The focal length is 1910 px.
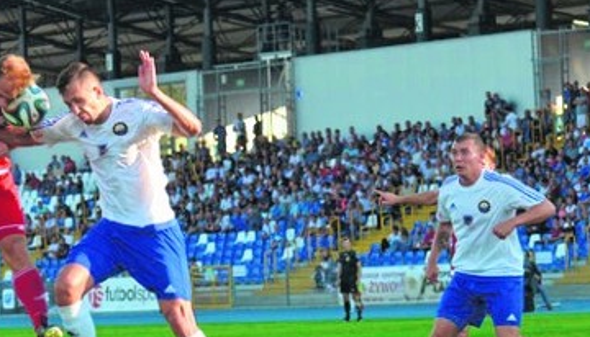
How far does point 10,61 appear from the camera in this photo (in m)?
14.5

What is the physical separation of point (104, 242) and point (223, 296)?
40838 millimetres

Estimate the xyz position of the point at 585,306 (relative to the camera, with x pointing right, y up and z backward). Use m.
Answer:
(6.65, -3.16, -43.85)

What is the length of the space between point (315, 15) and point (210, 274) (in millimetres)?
17909

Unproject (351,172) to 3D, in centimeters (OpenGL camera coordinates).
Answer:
(172, -12, -5810)

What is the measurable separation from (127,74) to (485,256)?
65.6 meters

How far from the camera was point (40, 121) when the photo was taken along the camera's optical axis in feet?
47.2

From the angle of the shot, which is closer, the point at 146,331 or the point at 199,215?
the point at 146,331

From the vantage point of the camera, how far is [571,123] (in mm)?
56289

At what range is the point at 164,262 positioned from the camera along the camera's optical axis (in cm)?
1289

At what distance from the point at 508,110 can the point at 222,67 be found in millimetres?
13382

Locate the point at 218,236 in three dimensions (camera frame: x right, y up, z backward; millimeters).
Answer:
(-2308, -2060, -57792)

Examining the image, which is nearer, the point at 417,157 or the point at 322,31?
the point at 417,157

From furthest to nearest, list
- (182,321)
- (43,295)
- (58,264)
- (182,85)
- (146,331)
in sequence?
(182,85) → (58,264) → (146,331) → (43,295) → (182,321)

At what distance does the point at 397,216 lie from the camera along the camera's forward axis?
55.4 m

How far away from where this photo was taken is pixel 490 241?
14127 millimetres

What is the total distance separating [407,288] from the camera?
49406 mm

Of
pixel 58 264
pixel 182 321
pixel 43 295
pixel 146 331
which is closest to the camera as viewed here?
pixel 182 321

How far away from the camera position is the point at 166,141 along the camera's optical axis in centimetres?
7021

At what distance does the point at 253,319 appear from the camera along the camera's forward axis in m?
46.9

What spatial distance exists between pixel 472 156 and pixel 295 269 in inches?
1590

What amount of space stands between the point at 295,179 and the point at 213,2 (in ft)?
56.4

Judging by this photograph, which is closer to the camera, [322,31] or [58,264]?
[58,264]
